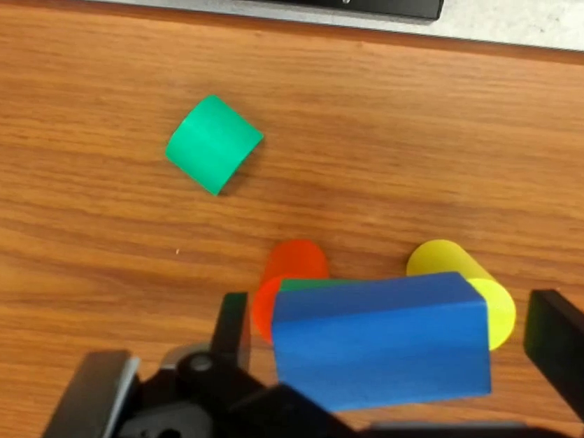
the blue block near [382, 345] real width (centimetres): 4.0
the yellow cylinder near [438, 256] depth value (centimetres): 23.4
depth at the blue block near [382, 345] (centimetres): 15.6
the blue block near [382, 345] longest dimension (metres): 0.064
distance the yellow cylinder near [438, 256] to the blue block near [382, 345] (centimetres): 9.1
